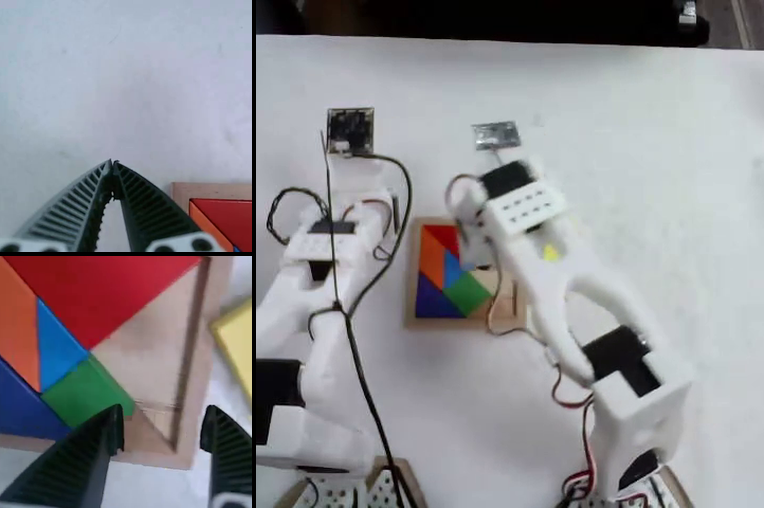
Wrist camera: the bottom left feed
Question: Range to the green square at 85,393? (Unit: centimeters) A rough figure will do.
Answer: 16 cm

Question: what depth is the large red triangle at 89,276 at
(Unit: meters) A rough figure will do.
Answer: 0.15 m

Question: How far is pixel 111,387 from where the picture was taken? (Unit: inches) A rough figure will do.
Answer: 6 in

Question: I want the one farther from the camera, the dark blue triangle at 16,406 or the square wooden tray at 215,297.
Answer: the dark blue triangle

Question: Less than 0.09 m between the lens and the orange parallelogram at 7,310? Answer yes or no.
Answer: no

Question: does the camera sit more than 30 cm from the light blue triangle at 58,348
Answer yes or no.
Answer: no

